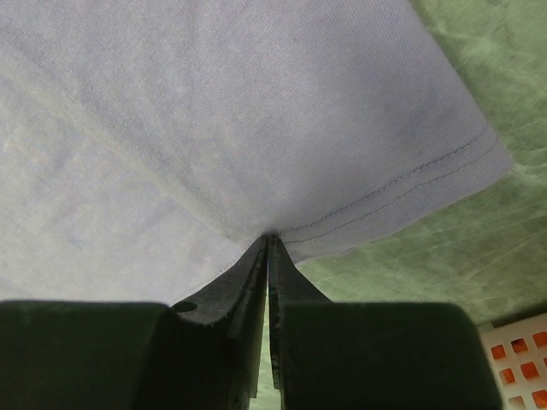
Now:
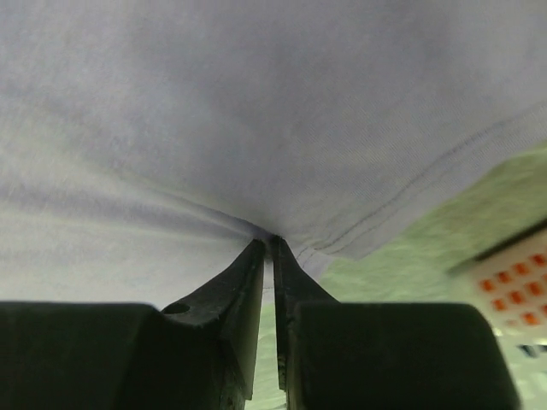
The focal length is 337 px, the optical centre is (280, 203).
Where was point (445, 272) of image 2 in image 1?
hidden
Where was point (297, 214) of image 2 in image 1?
[278, 190]
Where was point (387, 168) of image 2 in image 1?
[374, 159]
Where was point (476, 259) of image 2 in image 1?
[493, 324]
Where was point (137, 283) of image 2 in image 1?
[124, 230]
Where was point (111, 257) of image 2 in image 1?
[104, 191]
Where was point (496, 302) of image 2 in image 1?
[503, 373]
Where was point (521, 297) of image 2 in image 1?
[533, 372]
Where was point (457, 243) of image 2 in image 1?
[467, 292]
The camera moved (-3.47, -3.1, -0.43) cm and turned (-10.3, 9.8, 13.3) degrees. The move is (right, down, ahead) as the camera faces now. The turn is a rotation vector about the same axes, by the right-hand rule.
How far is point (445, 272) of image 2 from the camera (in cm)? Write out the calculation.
Same point in image 1: hidden, so can't triangulate
Depth by eye ≈ 23.5 cm
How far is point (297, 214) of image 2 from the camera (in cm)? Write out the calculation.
Same point in image 1: (278, 190)
Lens distortion: small
With the camera's turn undone = (278, 190) rotated by (10.3, -9.8, -13.3) degrees = (209, 136)
Parallax in x = 209 - 297 = -88 px
Pixels from centre = 209 - 280 = -71 px
Depth = (focal length * move right - pixels from centre * move ahead) / parallax = (337 * (-3.47) - (-71) * (-0.43)) / (-88) = (-1169.39 - 30.53) / (-88) = -1199.92 / (-88) = 13.6 cm
